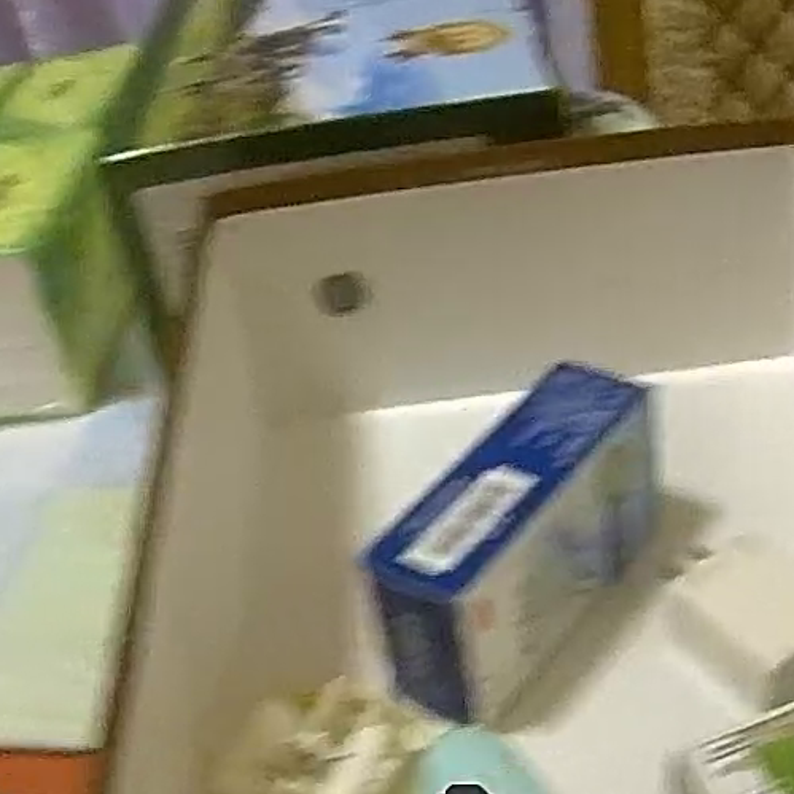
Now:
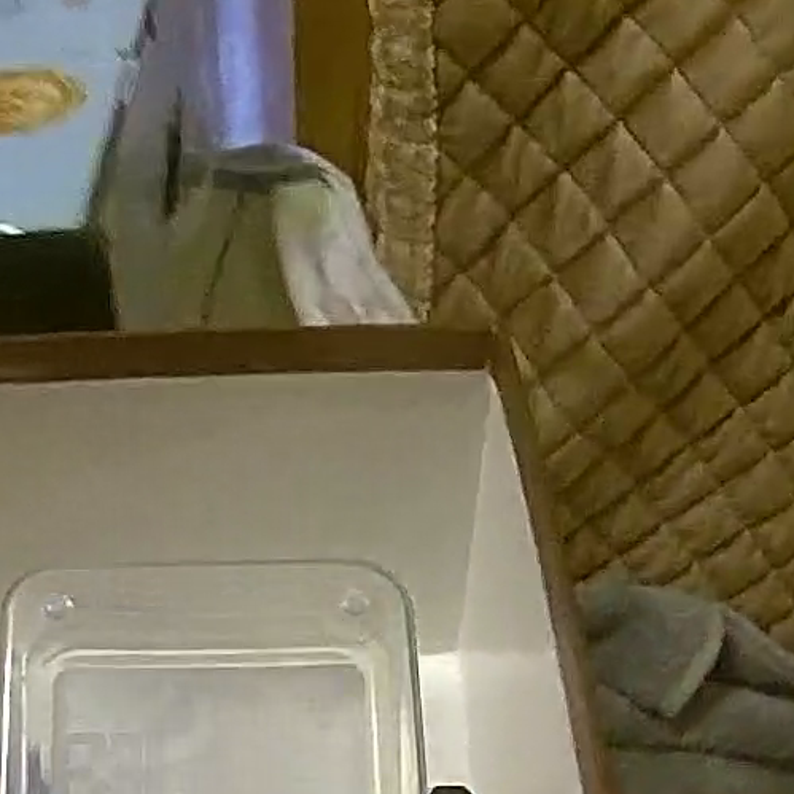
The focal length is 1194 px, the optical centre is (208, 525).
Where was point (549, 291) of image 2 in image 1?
hidden
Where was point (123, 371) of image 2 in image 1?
[600, 160]
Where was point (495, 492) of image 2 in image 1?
out of view
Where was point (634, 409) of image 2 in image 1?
out of view
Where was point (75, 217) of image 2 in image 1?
[544, 87]
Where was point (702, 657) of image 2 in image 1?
out of view
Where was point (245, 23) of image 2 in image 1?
hidden
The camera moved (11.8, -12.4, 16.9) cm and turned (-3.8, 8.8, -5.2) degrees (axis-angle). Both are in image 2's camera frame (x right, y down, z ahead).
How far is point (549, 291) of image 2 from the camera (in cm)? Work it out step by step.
In image 1: hidden, so can't triangulate
Depth by eye ≈ 45.3 cm
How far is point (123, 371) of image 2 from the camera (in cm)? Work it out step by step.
In image 1: (600, 160)
Lens distortion: too large to triangulate
Depth by eye ≈ 27.1 cm
